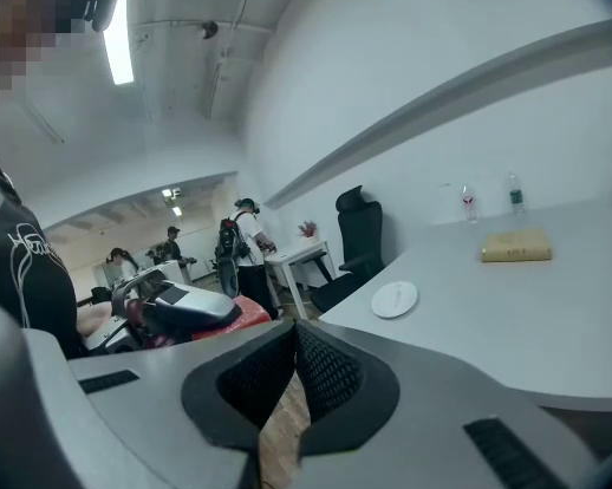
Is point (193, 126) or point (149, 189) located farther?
point (193, 126)

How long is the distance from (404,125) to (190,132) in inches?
109.00

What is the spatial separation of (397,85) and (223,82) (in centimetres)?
217.3

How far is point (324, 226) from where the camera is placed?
1.934m

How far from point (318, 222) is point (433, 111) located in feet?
4.791

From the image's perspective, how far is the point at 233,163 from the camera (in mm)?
2459

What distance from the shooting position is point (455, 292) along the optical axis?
387 mm

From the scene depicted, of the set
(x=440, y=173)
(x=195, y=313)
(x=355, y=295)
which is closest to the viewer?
(x=195, y=313)

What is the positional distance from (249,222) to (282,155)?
82.5 centimetres

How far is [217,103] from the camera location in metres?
1.999

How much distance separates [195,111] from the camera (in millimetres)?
2107

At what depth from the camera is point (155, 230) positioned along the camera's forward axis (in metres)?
4.236

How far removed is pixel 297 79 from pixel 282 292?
284.6cm

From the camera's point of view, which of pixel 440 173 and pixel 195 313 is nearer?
pixel 195 313

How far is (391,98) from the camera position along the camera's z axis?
809 millimetres

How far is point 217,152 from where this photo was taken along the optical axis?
233.1cm

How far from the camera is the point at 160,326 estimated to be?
0.133 meters

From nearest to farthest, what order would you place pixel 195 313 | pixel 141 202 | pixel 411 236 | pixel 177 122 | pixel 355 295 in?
pixel 195 313, pixel 355 295, pixel 411 236, pixel 177 122, pixel 141 202

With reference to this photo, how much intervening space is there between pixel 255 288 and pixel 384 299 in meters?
1.651

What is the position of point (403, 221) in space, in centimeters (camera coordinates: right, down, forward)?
(70.9, -16.3, 121.1)

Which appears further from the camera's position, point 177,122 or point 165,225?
point 165,225

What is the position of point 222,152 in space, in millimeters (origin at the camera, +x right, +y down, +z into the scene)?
(-1261, -1390, 2371)

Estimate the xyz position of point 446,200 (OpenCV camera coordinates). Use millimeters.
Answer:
(860, -263, 926)
